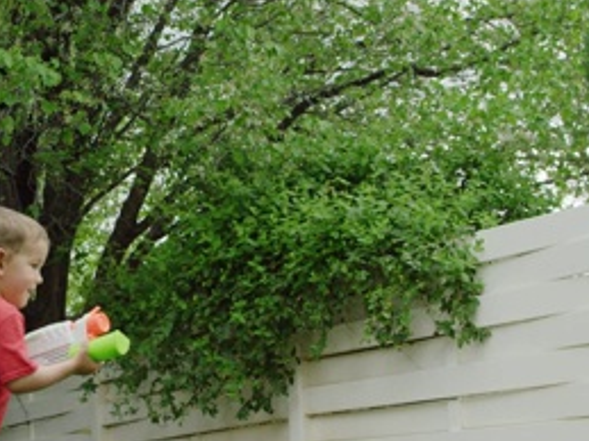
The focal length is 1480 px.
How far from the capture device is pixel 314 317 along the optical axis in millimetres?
7132

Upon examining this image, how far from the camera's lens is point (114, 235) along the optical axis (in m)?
10.9

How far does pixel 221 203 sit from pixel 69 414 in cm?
249

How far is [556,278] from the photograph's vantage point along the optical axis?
636 centimetres

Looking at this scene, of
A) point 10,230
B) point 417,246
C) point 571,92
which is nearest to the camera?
point 10,230

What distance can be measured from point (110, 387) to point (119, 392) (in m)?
0.34

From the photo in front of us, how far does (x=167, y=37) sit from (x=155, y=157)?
0.90 metres

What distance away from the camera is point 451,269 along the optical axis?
21.5ft

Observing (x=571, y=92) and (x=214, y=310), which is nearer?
(x=214, y=310)

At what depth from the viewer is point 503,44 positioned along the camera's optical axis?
36.2ft

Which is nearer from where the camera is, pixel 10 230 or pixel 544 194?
pixel 10 230

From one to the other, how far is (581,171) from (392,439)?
7.23 meters

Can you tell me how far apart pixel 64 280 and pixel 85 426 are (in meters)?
1.48

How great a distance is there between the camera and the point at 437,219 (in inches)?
268

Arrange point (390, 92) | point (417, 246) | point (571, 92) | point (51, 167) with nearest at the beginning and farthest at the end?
1. point (417, 246)
2. point (51, 167)
3. point (390, 92)
4. point (571, 92)

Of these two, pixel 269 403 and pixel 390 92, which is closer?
pixel 269 403

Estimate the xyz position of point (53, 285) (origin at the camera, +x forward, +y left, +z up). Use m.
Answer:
(10.67, 1.76, -0.47)

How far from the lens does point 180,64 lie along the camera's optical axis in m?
9.38

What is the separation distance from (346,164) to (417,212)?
0.97 metres

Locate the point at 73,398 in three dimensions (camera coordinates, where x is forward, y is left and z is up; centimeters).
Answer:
(968, 146, -118)

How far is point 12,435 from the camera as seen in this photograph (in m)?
10.5

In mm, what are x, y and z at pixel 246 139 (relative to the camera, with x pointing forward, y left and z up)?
(8351, 271, 456)

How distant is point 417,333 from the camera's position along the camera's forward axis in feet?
22.7
